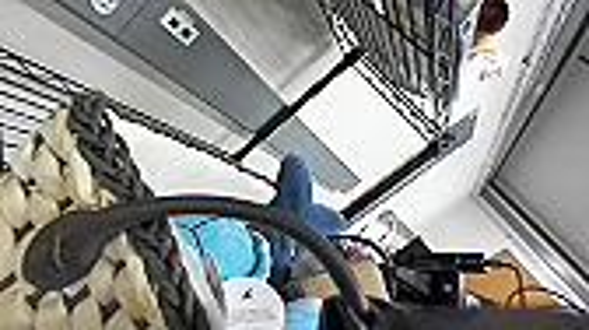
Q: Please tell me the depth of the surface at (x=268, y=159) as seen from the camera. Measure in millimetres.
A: 1105 millimetres or so.
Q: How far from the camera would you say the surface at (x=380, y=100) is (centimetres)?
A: 114.8 centimetres, roughly.
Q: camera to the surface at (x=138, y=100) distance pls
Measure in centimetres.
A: Approximately 68.0 centimetres.
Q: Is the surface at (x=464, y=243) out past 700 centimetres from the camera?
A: No
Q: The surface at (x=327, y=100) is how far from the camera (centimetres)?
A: 98.4 centimetres.
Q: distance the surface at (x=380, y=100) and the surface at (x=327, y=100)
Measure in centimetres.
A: Close to 27.0 centimetres.
